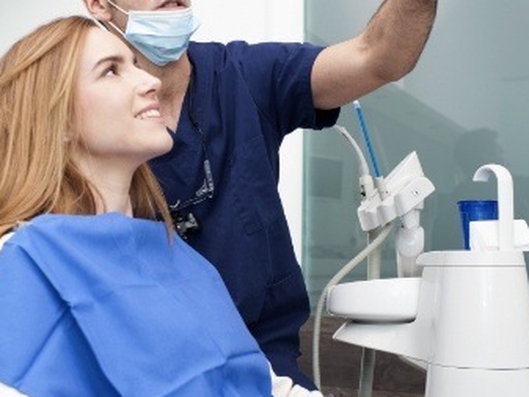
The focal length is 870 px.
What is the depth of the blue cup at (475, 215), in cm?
148.7
